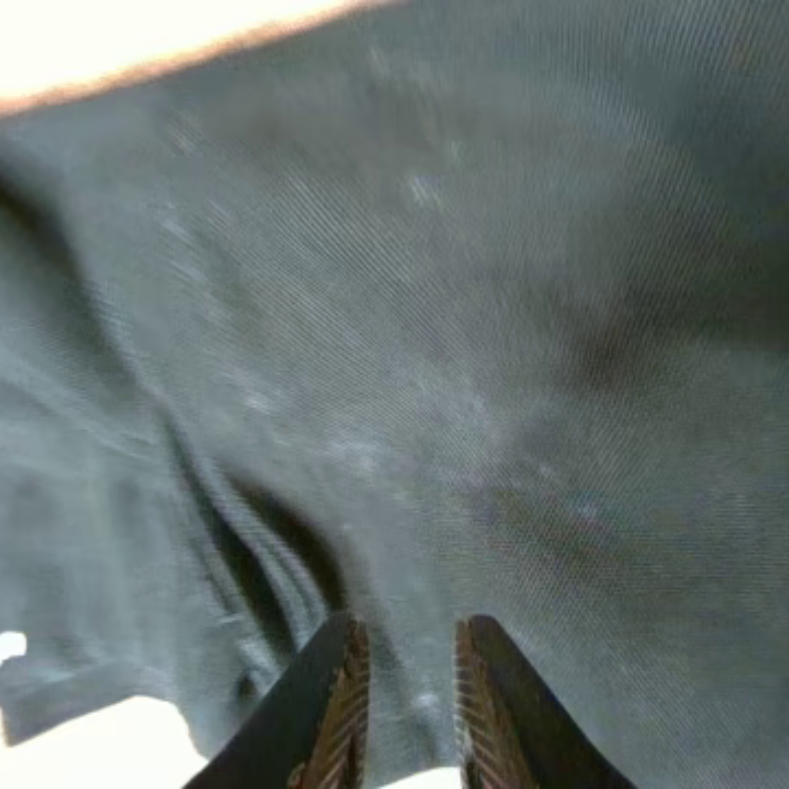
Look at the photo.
Q1. Would moving the gripper 18 centimetres in its pointing direction leave it still before the dark fabric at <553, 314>? Return a boolean.
A1. false

Q2. tell me up or down in the wrist image to point at the dark fabric
A2. up

Q3. For the next grasp on the dark fabric, shift left or shift right?
A3. right

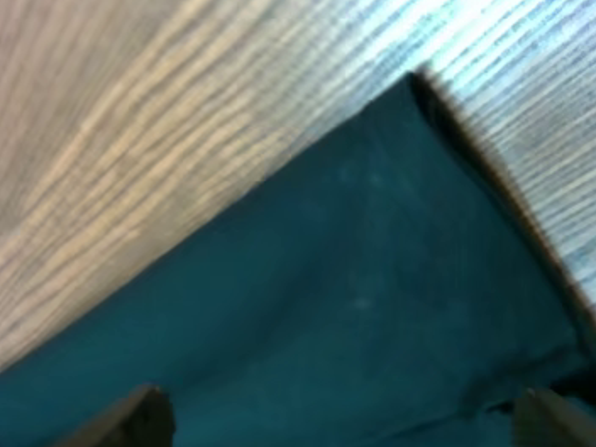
Q4. Would moving the gripper 20 centimetres in its pointing direction leave it still before the dark fabric at <342, 325>? Return a boolean.
A4. false

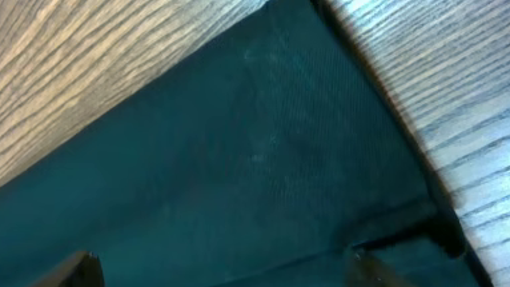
Q5. Would moving the gripper 5.4 centimetres in its pointing direction leave it still before the dark fabric at <247, 171>? Return a boolean.
A5. true

